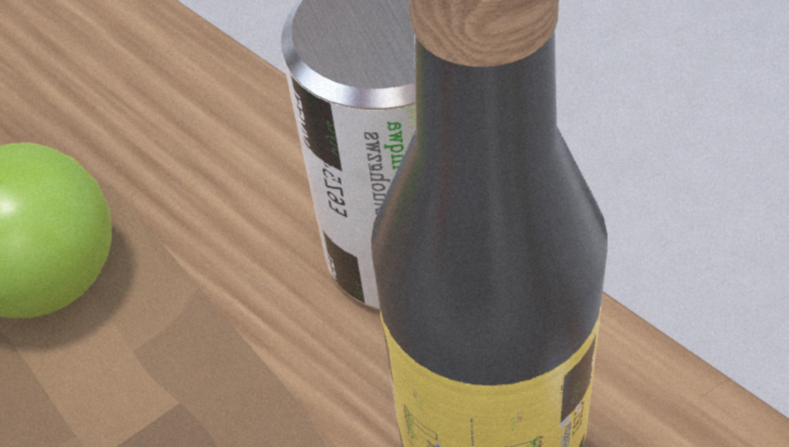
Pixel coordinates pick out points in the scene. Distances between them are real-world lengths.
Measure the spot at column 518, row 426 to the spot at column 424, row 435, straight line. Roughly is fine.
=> 32 millimetres
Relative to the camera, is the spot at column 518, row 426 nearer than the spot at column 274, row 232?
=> Yes
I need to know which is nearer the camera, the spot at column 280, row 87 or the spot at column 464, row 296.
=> The spot at column 464, row 296
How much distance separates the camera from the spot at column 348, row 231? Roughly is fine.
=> 413 millimetres
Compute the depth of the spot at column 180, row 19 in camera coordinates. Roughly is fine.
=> 560 millimetres
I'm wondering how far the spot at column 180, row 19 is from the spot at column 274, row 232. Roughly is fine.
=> 141 millimetres
